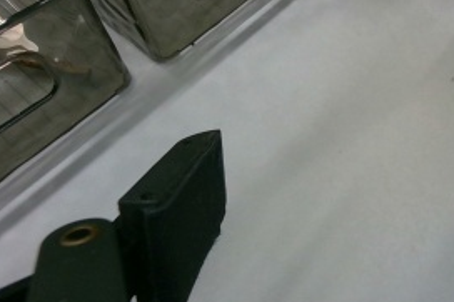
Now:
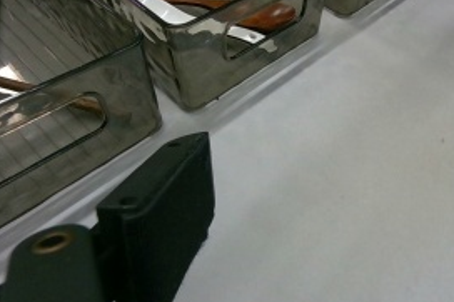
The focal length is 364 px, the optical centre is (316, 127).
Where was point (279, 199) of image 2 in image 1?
[270, 158]
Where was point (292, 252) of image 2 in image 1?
[287, 216]
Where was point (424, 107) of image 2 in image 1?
[432, 40]
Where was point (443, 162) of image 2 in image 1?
[452, 105]
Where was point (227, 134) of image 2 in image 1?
[207, 85]
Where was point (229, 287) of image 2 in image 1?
[220, 259]
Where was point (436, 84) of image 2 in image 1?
[446, 11]
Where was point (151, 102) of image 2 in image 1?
[112, 54]
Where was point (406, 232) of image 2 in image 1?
[411, 187]
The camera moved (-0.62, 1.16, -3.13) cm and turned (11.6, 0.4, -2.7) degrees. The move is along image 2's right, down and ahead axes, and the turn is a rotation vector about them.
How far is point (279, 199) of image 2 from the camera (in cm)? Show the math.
Match in image 1: (270, 158)
Lens distortion: small
With the camera's turn undone = (270, 158) rotated by (-11.6, -0.4, 2.7) degrees = (262, 232)
Shift in y = 232 - 199 = 33 px
Pixels from centre = 232 - 127 = 105 px
Depth = (focal length × move down - pixels from centre × move ahead) / shift = (364 × 1.16 - 105 × (-3.13)) / 33 = (422.24 - (-328.65)) / 33 = 750.89 / 33 = 22.8 cm
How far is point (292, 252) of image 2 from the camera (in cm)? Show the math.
Match in image 1: (287, 216)
Lens distortion: small
With the camera's turn undone = (287, 216) rotated by (-11.6, -0.4, 2.7) degrees = (276, 298)
Shift in y = 298 - 252 = 46 px
Pixels from centre = 298 - 127 = 171 px
Depth = (focal length × move down - pixels from centre × move ahead) / shift = (364 × 1.16 - 171 × (-3.13)) / 46 = (422.24 - (-535.23)) / 46 = 957.47 / 46 = 20.8 cm
